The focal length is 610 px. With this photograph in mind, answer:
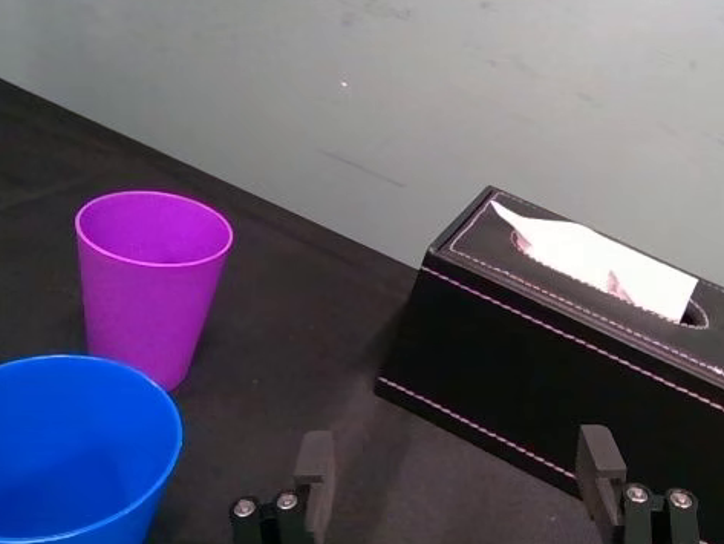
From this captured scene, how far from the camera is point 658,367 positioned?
0.26 metres

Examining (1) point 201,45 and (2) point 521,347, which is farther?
(1) point 201,45

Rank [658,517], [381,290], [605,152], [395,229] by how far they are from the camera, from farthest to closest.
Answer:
[395,229] > [605,152] > [381,290] > [658,517]

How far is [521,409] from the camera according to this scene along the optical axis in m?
0.30

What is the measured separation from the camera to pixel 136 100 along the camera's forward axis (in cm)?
84.5

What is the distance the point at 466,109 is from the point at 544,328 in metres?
0.43

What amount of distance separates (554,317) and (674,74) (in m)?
0.42

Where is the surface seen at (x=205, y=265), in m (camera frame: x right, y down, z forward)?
(-0.065, -0.003, 0.260)

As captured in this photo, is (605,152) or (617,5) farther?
(605,152)

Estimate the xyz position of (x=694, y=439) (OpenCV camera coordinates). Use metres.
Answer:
(0.154, 0.078, 0.268)

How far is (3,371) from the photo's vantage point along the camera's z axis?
18.4 centimetres

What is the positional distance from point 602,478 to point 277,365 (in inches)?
8.41

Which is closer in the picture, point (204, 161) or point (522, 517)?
point (522, 517)

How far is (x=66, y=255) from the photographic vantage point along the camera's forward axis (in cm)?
37.3

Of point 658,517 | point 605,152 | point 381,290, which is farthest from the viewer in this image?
point 605,152

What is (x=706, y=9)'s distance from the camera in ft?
1.74

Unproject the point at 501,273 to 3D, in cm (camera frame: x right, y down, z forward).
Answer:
(6.8, 0.1, 28.8)

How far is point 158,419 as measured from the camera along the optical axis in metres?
0.19

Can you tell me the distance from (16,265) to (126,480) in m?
0.20

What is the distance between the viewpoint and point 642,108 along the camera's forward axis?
584mm

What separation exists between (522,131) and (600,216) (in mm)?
128

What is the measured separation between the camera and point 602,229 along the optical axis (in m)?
0.65

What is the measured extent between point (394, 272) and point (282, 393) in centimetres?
16.0
